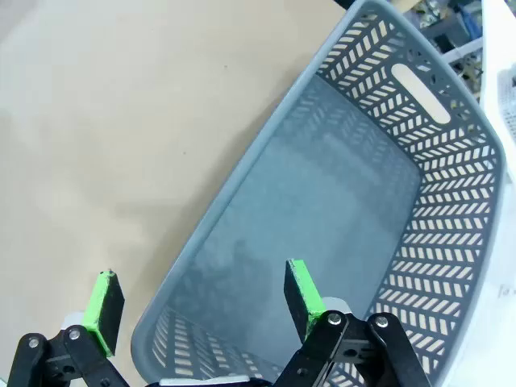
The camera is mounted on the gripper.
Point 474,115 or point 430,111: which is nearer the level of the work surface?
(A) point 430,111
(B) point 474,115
(A) point 430,111
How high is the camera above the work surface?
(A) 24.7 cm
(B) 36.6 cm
(A) 24.7 cm
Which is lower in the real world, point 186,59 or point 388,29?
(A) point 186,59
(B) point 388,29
(A) point 186,59
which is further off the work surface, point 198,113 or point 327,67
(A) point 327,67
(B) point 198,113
(A) point 327,67
